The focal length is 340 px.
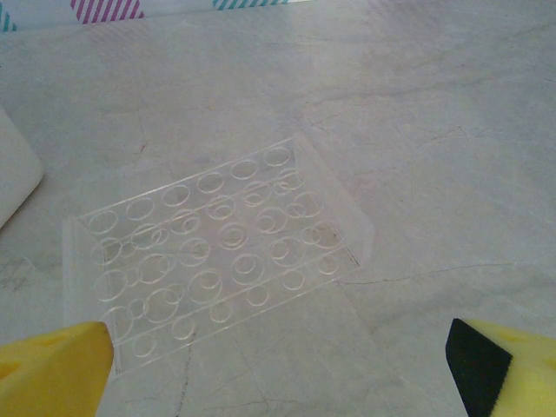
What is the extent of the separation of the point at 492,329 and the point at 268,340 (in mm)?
99

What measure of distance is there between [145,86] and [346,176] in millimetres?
209

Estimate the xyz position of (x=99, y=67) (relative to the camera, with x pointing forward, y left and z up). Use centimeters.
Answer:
(34.3, 17.7, 14.4)

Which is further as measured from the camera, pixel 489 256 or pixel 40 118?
pixel 40 118

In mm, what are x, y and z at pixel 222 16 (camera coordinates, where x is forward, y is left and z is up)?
(383, 58, 219)

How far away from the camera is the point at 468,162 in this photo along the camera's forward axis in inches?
8.24

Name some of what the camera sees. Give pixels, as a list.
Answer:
- clear perforated rack [218,244]

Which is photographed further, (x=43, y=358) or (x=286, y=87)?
(x=286, y=87)

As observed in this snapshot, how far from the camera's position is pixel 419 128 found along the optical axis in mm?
233

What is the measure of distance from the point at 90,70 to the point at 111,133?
11.8cm

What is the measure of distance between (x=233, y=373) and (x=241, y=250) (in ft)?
0.207

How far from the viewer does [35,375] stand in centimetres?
6.6

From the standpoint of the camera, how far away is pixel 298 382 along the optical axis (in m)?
0.145

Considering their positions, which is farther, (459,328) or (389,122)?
(389,122)

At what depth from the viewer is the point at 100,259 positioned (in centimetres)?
19.6

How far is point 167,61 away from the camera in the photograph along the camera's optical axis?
1.092 feet

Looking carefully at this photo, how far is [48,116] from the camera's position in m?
0.297

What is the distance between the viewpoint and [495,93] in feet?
0.808
